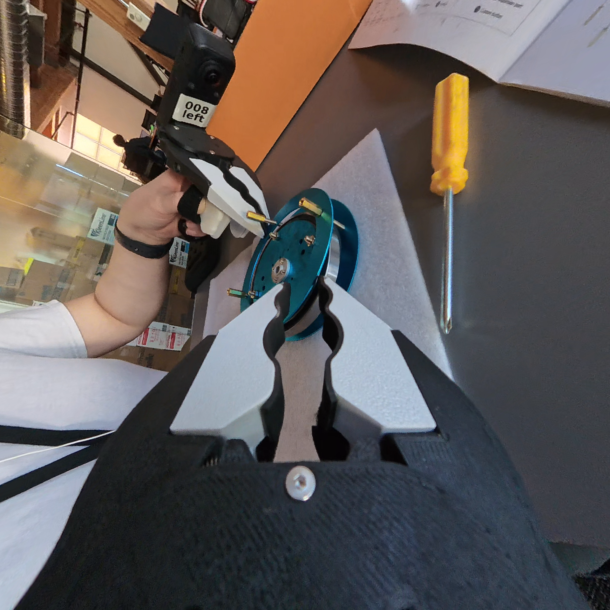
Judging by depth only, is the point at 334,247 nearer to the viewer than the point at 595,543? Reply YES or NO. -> NO
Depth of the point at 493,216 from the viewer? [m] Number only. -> 0.120
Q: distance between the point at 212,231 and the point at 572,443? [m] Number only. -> 0.286
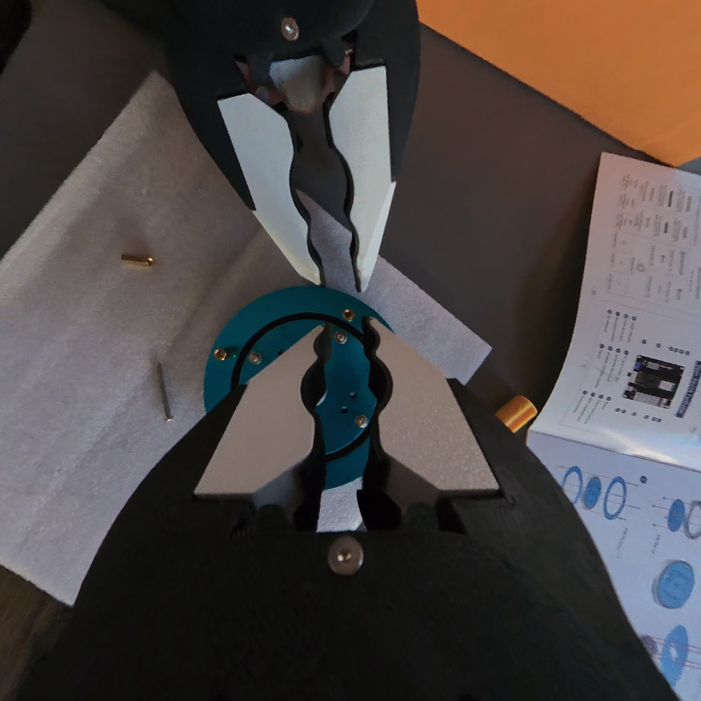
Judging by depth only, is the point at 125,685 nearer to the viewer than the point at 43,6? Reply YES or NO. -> YES
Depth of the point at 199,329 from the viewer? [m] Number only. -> 0.191
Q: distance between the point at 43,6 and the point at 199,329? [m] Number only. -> 0.215
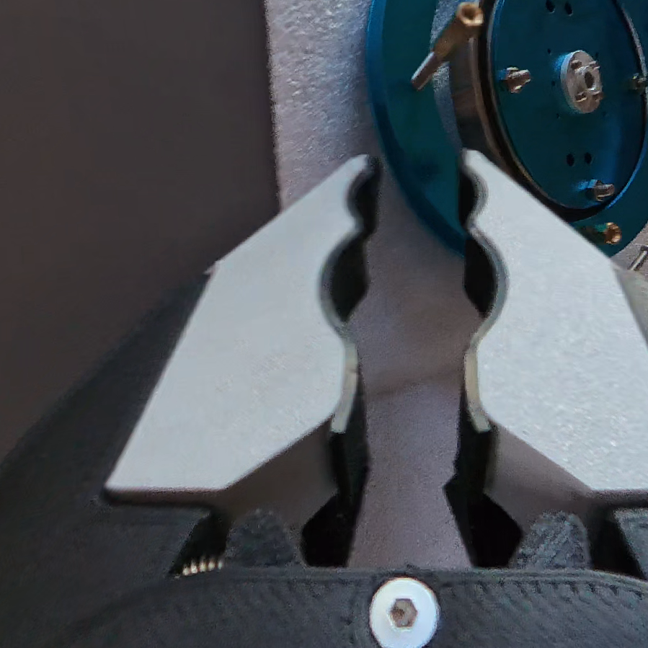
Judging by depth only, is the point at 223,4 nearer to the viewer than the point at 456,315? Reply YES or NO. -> YES
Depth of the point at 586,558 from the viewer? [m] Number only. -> 0.062
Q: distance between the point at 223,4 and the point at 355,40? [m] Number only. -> 0.038
